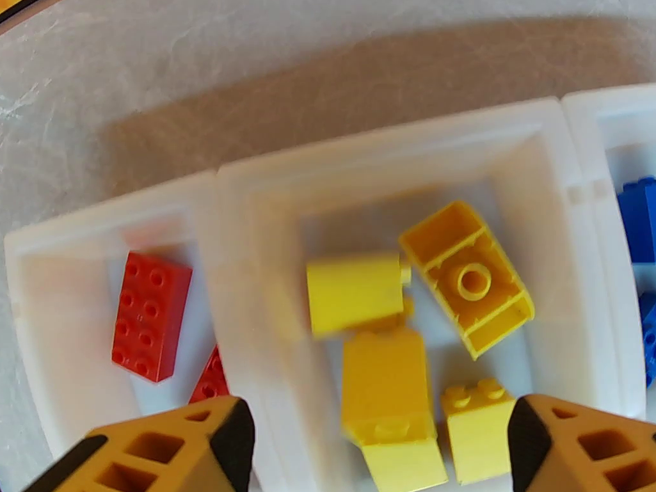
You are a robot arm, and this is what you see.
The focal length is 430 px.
<question>If the yellow brick @ (359, 290) and the red lego @ (154, 285) were packed into a tray keeping their left-to-right order from the photo, which end would the yellow brick @ (359, 290) go in, left or right?
1: right 2: left</question>
<answer>1</answer>
<question>Suppose the yellow lego @ (452, 249) and the red lego @ (154, 285) swapped positions. From the camera's view, which side of the yellow lego @ (452, 249) would the red lego @ (154, 285) sit on, right or left?
1: left 2: right</question>
<answer>2</answer>
